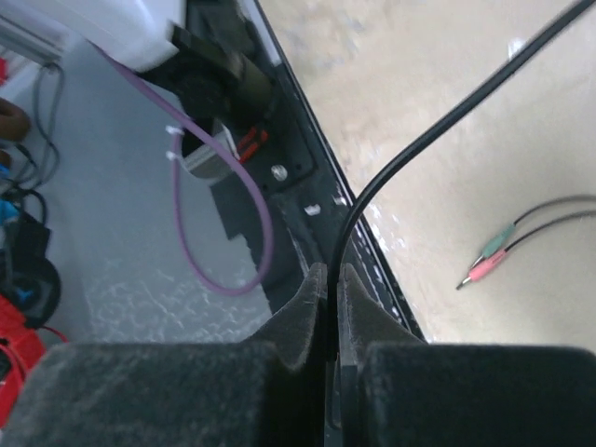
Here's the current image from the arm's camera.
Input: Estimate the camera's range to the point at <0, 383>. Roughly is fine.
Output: 43 cm
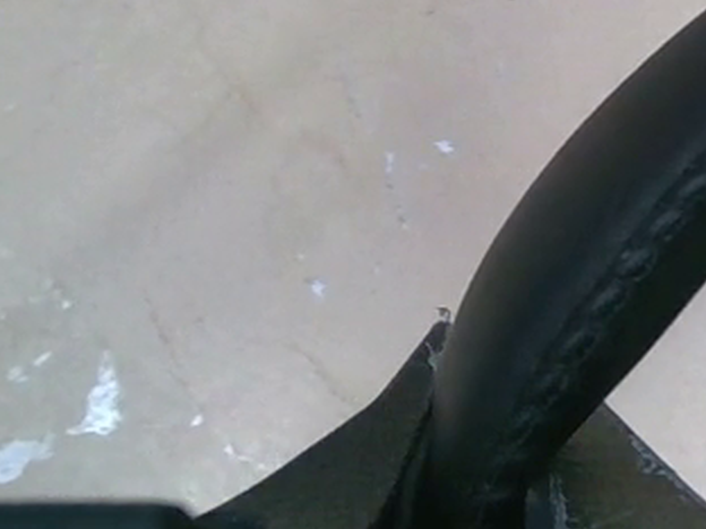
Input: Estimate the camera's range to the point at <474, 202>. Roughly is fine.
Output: 37 cm
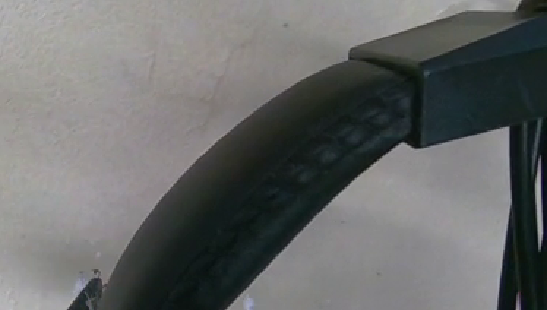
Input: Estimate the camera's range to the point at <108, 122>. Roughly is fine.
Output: 22 cm
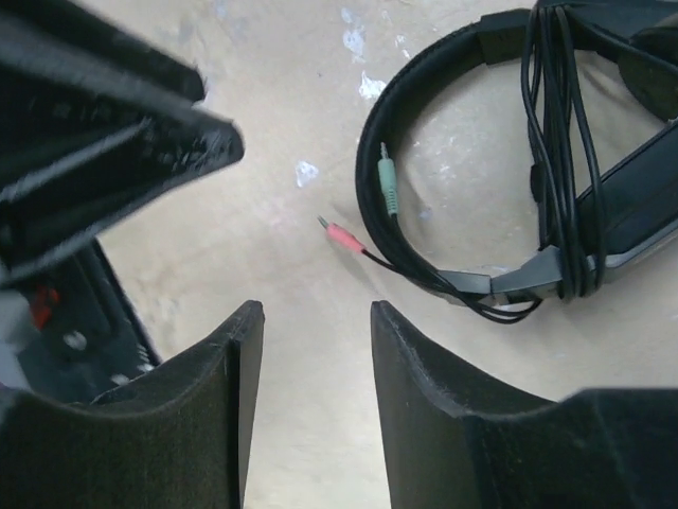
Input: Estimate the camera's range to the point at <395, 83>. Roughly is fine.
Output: 26 cm
